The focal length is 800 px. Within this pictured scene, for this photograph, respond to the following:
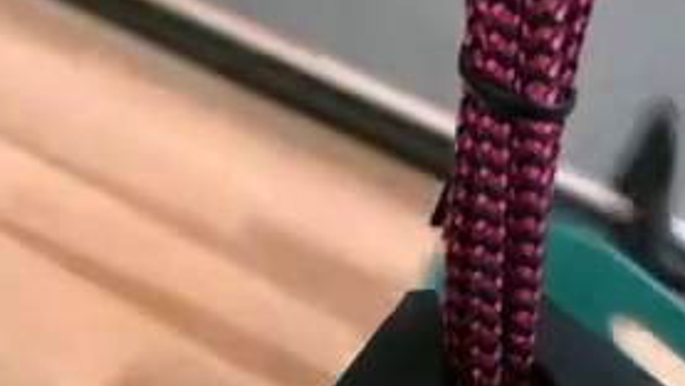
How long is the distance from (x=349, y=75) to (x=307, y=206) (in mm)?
97

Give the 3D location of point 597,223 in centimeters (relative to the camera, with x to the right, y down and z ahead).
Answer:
(14.2, 1.7, 44.0)

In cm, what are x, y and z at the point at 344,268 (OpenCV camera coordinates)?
(0.2, 3.9, 41.6)

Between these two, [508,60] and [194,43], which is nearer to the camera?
[508,60]

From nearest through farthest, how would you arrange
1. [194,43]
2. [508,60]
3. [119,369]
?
[508,60]
[119,369]
[194,43]

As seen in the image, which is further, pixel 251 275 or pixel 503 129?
pixel 251 275

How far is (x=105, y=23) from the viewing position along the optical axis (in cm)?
50.5

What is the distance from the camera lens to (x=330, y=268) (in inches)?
16.38

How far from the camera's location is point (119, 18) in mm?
504

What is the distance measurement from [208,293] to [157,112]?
12.1 centimetres

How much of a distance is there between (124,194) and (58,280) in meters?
0.057

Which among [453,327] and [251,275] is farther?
[251,275]

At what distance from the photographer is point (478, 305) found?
0.079m

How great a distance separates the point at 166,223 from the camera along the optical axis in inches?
16.89

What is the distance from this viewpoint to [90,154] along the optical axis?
1.482ft

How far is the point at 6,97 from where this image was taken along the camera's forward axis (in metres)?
0.472

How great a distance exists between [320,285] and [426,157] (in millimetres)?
99

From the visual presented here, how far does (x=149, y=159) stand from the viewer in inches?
17.77

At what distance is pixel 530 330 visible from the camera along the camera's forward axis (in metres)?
0.080

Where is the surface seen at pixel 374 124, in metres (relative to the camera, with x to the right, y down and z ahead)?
(0.019, -0.040, 0.466)

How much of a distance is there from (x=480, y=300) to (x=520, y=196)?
0.037 ft

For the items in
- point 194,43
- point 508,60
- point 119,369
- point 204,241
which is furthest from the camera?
point 194,43

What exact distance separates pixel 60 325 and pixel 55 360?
0.018m
